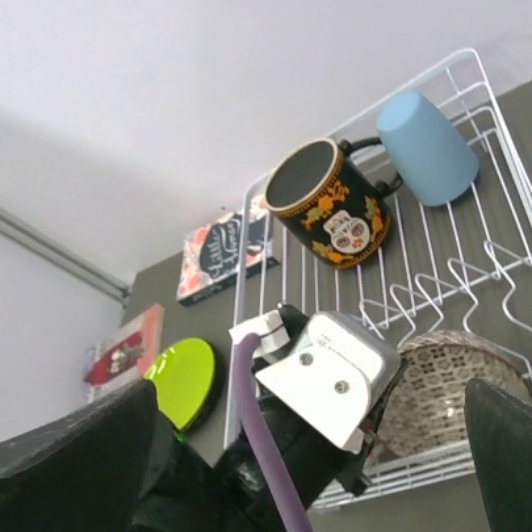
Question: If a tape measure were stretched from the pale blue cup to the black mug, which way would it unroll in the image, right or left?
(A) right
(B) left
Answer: B

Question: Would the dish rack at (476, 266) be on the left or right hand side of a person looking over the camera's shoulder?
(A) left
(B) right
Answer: B

